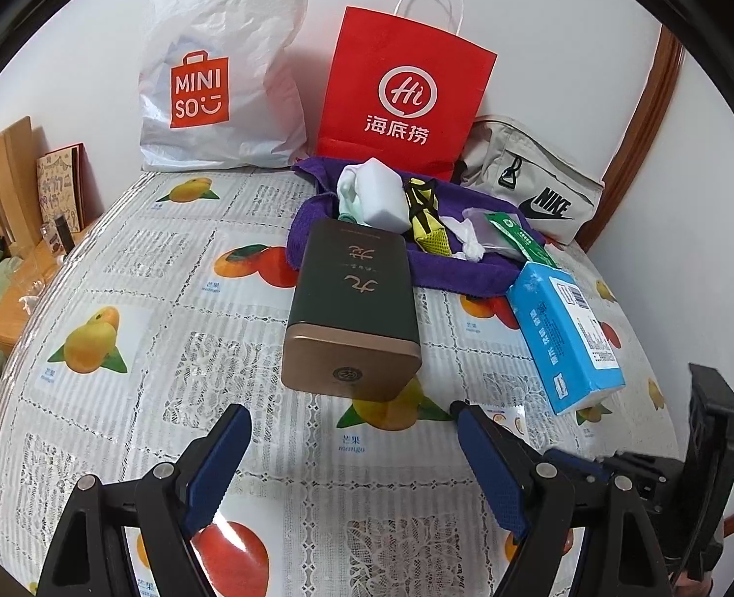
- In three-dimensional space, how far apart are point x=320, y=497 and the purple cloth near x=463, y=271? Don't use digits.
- twenty-four centimetres
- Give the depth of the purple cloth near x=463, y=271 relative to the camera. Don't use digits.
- twenty-nine centimetres
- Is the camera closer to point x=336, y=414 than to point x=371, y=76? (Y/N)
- Y
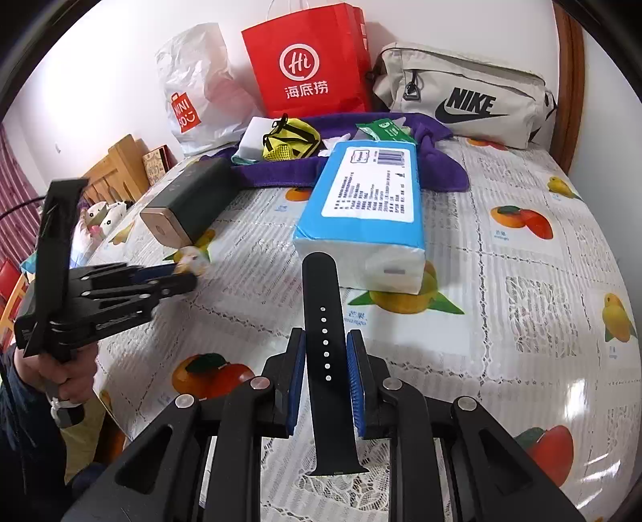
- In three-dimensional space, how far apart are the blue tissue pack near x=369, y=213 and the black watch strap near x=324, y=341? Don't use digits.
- nine centimetres
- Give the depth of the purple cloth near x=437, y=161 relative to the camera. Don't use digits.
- twenty-four centimetres
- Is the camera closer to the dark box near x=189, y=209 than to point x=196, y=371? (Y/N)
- N
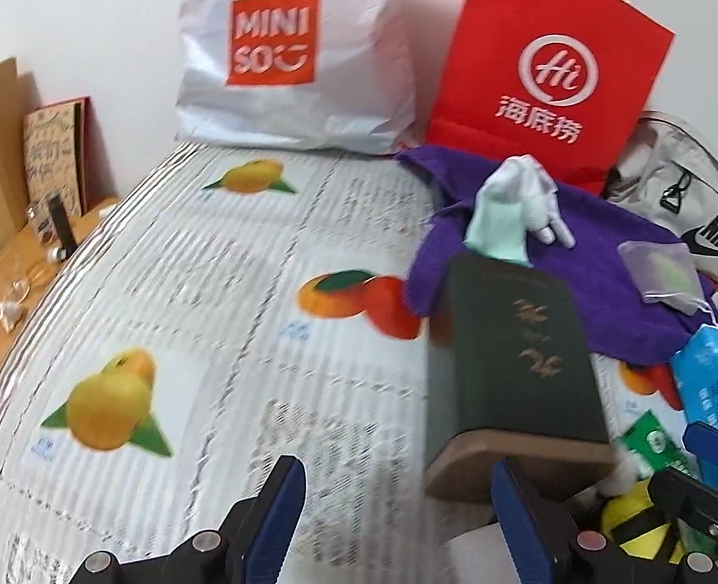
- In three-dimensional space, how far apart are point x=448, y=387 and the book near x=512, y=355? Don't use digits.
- three centimetres
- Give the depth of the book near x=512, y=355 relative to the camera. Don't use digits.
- sixteen centimetres
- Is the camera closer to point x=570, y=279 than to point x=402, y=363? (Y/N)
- N
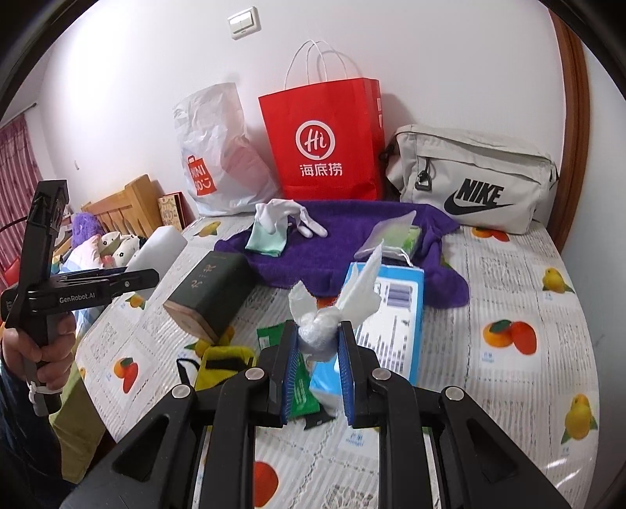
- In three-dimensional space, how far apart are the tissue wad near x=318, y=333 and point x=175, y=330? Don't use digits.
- thirty-one centimetres
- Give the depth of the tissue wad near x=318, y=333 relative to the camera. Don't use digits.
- eleven centimetres
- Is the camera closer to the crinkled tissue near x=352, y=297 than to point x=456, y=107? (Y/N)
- Y
